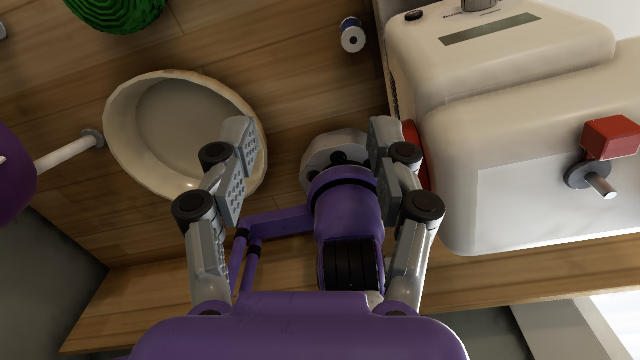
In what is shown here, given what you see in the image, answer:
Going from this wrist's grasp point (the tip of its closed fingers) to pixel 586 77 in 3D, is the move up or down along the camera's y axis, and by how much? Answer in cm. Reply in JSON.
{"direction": "up", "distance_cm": 4.3}

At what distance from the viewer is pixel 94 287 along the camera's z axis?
2.360 ft

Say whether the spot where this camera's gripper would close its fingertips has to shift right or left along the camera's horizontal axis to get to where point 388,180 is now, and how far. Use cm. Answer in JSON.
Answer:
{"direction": "right", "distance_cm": 2.7}

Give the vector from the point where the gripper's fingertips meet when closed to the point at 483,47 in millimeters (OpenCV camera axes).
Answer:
(105, -68, 59)

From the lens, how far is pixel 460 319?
1.706ft

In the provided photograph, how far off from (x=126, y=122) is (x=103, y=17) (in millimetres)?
173

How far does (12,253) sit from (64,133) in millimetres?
290

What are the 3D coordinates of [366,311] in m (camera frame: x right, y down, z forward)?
(0.009, 0.027, 0.061)

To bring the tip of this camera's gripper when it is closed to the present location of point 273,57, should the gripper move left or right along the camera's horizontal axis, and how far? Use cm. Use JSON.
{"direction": "left", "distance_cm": 5.9}

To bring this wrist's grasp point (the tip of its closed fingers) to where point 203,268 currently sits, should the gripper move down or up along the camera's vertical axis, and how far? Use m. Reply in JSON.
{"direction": "down", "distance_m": 0.037}

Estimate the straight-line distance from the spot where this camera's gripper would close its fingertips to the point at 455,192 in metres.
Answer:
0.103

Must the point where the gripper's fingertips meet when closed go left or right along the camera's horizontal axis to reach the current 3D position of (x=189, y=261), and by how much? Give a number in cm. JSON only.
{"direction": "left", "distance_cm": 3.3}

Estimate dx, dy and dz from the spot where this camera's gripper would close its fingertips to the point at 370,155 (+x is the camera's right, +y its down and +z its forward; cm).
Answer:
(2.6, 0.3, 0.3)

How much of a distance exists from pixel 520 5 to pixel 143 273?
2.650 feet

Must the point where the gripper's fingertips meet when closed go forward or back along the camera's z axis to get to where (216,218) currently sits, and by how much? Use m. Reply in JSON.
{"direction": "back", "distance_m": 0.032}

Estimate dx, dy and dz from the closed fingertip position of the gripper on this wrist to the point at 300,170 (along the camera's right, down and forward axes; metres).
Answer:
(-0.028, -0.001, 0.357)

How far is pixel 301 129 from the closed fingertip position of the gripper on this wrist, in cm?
35.7

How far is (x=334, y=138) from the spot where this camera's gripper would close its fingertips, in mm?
336

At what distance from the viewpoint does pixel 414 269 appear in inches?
3.09

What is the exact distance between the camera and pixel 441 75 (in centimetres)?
18.5
